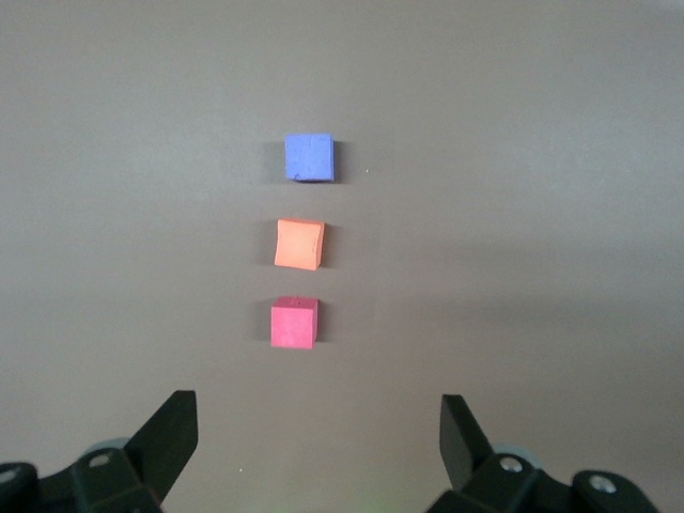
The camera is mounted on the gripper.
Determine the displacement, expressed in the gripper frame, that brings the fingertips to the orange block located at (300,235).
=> Move 5.2 centimetres left, 6.1 centimetres up and 41.5 centimetres forward.
